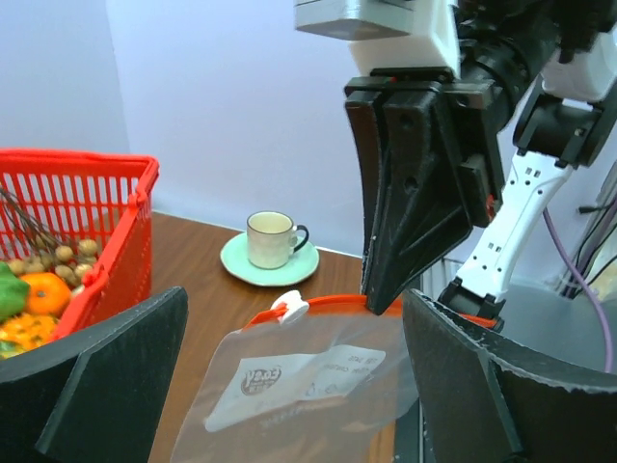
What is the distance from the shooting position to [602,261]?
725mm

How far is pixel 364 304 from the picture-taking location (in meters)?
0.219

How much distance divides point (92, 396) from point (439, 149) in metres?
0.173

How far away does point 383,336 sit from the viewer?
252mm

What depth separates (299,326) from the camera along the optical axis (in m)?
0.185

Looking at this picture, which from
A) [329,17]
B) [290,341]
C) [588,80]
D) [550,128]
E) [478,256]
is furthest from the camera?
[478,256]

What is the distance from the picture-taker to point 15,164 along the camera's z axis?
533mm

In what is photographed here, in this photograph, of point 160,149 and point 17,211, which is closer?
point 17,211

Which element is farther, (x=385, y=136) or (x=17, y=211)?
(x=17, y=211)

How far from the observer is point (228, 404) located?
0.618ft

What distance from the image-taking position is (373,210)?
0.699ft

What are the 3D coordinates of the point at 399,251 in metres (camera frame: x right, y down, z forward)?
(0.048, 0.009, 0.211)

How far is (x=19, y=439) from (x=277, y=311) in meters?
0.103

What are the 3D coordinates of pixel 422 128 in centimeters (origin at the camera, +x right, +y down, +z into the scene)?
(5.0, -4.9, 17.3)

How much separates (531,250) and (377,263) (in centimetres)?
71.1

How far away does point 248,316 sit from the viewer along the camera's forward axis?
64.1cm

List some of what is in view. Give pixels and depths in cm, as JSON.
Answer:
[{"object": "zipper", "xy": [333, 302], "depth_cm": 19.8}]

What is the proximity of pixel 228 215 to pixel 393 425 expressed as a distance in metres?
0.627
